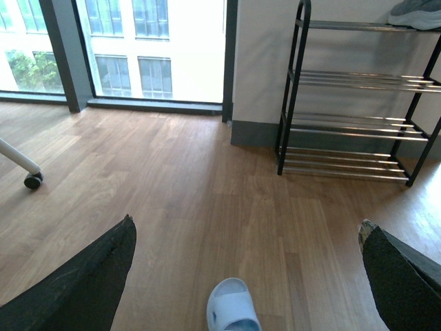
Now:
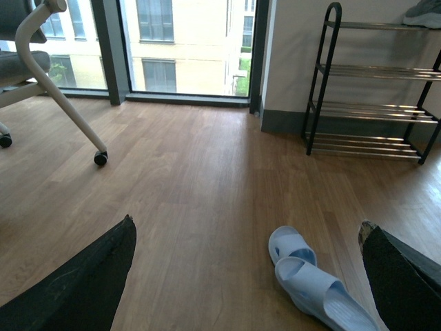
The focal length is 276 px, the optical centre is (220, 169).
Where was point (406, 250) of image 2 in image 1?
on the gripper
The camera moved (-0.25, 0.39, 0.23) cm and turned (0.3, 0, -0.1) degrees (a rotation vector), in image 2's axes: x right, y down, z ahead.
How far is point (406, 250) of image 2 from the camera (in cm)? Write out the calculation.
In image 1: it moves with the camera, so can't triangulate
Estimated depth ≈ 8.0 cm
